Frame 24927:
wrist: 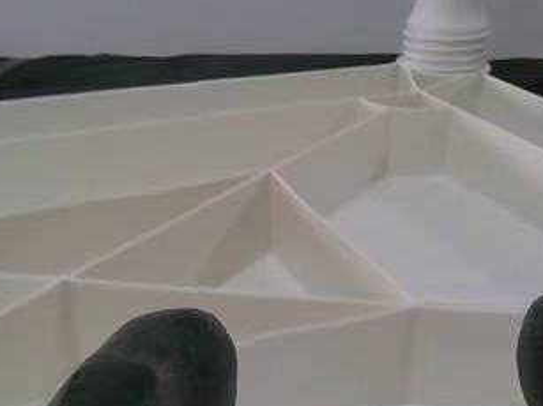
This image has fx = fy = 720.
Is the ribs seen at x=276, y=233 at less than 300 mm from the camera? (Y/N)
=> Y
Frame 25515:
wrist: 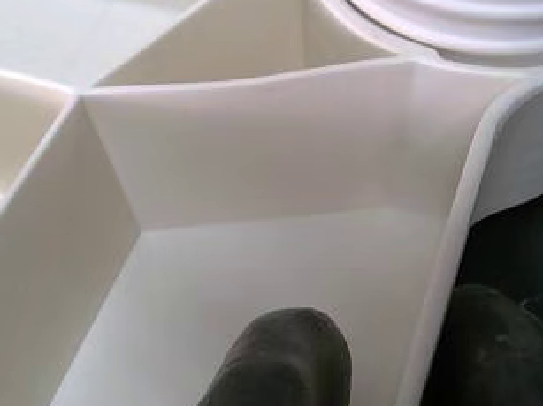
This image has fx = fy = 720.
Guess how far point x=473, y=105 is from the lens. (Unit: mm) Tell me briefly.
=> Roughly 102 mm.
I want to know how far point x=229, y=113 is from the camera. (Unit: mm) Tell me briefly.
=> 112 mm.
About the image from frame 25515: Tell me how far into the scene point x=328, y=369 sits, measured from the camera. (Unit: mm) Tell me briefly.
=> 80 mm or so.
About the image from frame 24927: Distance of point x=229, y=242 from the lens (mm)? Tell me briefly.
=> Looks like 245 mm.
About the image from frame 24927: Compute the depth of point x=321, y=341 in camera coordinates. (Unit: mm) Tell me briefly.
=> 173 mm, roughly.
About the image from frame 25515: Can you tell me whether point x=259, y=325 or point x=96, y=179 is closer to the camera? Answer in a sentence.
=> Point x=259, y=325 is closer to the camera.
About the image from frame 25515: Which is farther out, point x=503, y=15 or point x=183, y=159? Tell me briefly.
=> Looks like point x=183, y=159.
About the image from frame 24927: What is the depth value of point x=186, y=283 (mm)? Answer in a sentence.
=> I'd say 226 mm.
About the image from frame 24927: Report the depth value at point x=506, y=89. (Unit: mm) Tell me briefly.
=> Roughly 363 mm from the viewpoint.
